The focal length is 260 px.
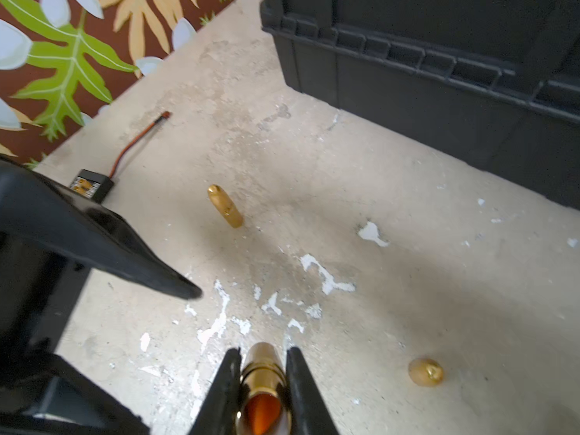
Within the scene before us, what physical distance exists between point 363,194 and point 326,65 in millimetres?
156

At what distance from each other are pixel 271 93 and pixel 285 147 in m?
0.12

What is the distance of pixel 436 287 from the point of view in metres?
0.26

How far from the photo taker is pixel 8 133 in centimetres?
44.1

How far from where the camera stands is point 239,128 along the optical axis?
40.6cm

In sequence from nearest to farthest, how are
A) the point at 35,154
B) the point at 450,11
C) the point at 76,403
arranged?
the point at 76,403 → the point at 450,11 → the point at 35,154

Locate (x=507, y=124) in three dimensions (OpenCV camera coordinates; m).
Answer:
(0.184, -0.075, 0.245)

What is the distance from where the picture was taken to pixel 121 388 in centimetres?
26.1

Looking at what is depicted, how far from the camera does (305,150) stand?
1.187ft

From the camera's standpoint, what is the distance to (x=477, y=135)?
0.897 ft

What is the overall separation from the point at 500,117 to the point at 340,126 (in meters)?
0.17

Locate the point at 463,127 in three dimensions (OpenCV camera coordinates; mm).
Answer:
(167, -83, 276)

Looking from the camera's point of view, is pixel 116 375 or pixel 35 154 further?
pixel 35 154

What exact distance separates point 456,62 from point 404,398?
0.853ft

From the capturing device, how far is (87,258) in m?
0.09

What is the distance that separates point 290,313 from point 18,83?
0.61 meters

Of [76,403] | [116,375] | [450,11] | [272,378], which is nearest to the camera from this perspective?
[272,378]

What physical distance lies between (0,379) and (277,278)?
0.722 ft

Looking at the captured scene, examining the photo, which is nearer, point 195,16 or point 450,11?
point 450,11

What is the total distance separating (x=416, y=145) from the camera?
1.099 ft

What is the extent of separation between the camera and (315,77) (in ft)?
1.18

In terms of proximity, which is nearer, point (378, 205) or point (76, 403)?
point (76, 403)

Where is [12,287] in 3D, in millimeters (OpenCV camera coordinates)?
(-118, 28, 98)
